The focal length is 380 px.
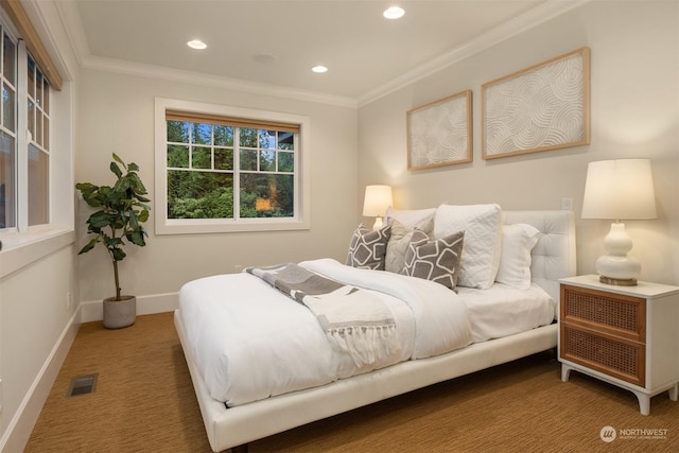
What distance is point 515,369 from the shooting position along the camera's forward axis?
98.6 inches

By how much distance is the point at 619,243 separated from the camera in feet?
7.09

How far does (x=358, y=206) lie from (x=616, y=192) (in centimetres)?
327

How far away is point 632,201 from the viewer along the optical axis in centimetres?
207

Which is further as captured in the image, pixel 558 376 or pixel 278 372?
pixel 558 376

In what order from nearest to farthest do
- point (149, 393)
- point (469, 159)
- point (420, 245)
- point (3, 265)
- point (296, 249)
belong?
point (3, 265)
point (149, 393)
point (420, 245)
point (469, 159)
point (296, 249)

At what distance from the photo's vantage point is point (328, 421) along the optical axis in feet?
6.31

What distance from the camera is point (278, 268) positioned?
2.89 m

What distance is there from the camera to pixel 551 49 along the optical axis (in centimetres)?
278

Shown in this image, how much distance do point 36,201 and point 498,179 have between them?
3527 millimetres

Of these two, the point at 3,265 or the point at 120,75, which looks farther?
the point at 120,75

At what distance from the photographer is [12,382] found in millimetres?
1656

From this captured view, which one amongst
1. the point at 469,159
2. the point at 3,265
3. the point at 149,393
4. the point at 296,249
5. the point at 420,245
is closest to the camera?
the point at 3,265

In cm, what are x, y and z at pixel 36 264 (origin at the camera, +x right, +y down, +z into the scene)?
(-168, 21, 209)

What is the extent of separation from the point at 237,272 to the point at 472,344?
290cm

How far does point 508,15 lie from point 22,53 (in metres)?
3.34

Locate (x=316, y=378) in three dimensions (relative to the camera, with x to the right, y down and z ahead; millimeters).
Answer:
(-101, 673, 1674)

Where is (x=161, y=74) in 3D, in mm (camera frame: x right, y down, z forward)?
(-1840, -1571, 3906)

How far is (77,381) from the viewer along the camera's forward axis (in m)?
2.39

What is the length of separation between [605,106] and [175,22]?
10.4 ft

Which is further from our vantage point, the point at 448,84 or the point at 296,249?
the point at 296,249

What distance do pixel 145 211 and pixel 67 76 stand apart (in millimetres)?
1250

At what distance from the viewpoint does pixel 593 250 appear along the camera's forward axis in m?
2.54
